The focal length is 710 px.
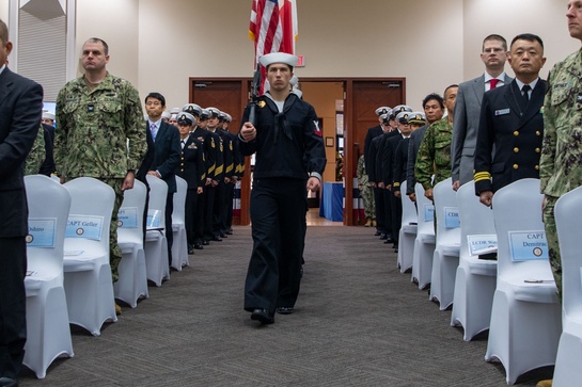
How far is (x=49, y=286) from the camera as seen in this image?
338 centimetres

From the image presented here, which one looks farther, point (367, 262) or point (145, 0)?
point (145, 0)

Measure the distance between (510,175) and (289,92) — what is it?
5.30 feet

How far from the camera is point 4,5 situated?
10821 millimetres

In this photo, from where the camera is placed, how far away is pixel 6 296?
3023 mm

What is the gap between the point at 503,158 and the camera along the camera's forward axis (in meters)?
3.86

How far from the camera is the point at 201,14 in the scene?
12696mm

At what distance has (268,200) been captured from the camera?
452 cm

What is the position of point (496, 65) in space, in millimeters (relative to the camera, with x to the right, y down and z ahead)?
(1374, -861, 4753)

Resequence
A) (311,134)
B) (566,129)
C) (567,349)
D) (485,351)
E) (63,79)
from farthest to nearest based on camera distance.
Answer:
1. (63,79)
2. (311,134)
3. (485,351)
4. (566,129)
5. (567,349)

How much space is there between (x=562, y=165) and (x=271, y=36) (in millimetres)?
3236

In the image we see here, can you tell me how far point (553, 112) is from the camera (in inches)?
124

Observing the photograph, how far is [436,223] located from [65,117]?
2600 millimetres

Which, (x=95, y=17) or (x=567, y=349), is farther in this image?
(x=95, y=17)

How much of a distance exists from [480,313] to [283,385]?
1345mm

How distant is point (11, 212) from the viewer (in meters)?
3.00

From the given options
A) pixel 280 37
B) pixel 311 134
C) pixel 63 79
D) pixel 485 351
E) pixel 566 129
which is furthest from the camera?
pixel 63 79

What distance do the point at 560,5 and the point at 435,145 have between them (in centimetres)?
666

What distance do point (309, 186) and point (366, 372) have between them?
137 cm

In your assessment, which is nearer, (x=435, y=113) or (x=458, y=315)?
(x=458, y=315)

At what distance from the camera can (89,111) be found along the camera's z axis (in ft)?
14.6

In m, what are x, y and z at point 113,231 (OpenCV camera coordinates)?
(-1.12, 0.24, 4.51)

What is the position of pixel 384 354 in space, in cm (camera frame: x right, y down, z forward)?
(48, 83, 375)
